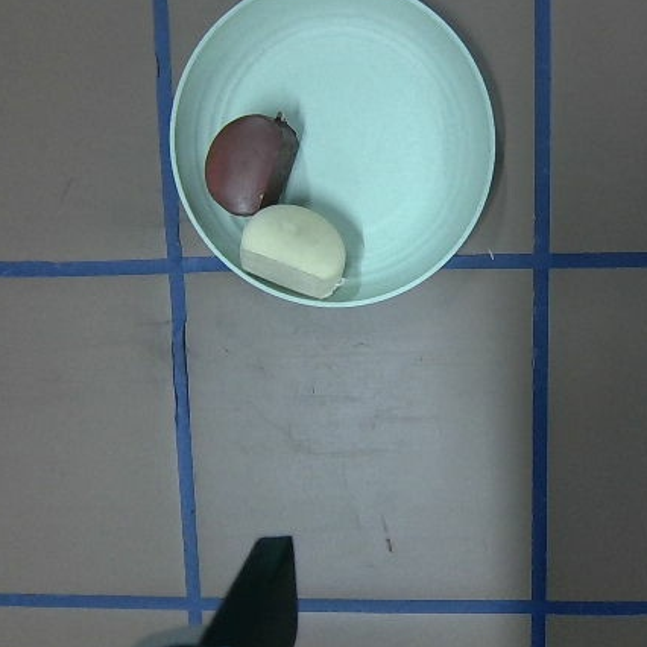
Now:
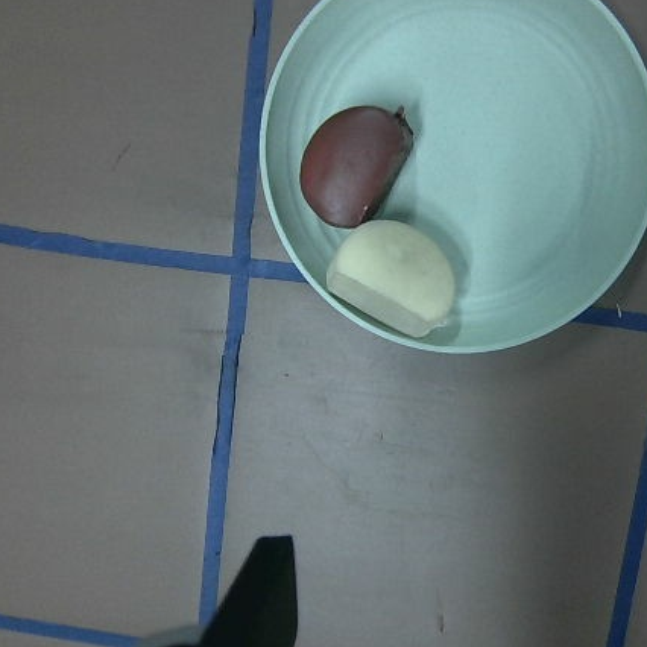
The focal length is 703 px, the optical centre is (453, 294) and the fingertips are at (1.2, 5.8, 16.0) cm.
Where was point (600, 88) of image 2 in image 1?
[442, 75]
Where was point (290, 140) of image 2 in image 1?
[198, 154]
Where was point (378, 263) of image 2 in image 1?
[277, 238]
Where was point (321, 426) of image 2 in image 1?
[262, 389]
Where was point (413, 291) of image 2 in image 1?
[308, 257]
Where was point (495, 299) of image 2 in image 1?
[386, 259]
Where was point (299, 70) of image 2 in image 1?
[196, 96]
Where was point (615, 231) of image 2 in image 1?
[471, 188]
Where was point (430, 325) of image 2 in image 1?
[330, 285]
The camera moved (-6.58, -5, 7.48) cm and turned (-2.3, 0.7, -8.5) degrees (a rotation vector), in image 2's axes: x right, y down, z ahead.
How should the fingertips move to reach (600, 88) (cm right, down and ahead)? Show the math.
Same point in image 1: (442, 75)
Lens distortion: small
With the camera's turn undone = (442, 75) rotated by (2.3, -0.7, 8.5) degrees = (468, 44)
Shift in x = 468 - 600 = -132 px
Pixels from centre = 468 - 453 = 15 px
Depth = (focal length * move right - pixels from centre * move ahead) / shift = (703 * (-6.58) - 15 * 7.48) / (-132) = (-4625.74 - 112.2) / (-132) = -4737.94 / (-132) = 35.9 cm
Right of the camera = (x - centre x) * depth / focal length = (600 - 453) * 35.9 / 703 = 7.5 cm
Down from the camera = (y - centre y) * depth / focal length = (88 - 294) * 35.9 / 703 = -10.5 cm
Offset = (right, down, depth) - fingertips = (7.5, -10.5, 35.9) - (1.2, 5.8, 16.0) = (6.3, -16.3, 19.9) cm
Would the fingertips close on that exact spot? no
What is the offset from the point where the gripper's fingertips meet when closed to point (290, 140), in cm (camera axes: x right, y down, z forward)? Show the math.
Same point in image 1: (198, 154)
Lens distortion: small
With the camera's turn undone = (198, 154) rotated by (2.3, -0.7, 8.5) degrees = (212, 86)
Shift in x = 212 - 290 = -78 px
Pixels from centre = 212 - 453 = -241 px
Depth = (focal length * move right - pixels from centre * move ahead) / shift = (703 * (-6.58) - (-241) * 7.48) / (-78) = (-4625.74 - (-1802.68)) / (-78) = -2823.06 / (-78) = 36.2 cm
Right of the camera = (x - centre x) * depth / focal length = (290 - 453) * 36.2 / 703 = -8.4 cm
Down from the camera = (y - centre y) * depth / focal length = (140 - 294) * 36.2 / 703 = -7.9 cm
Offset = (right, down, depth) - fingertips = (-8.4, -7.9, 36.2) - (1.2, 5.8, 16.0) = (-9.6, -13.7, 20.2) cm
Would the fingertips close on that exact spot? no
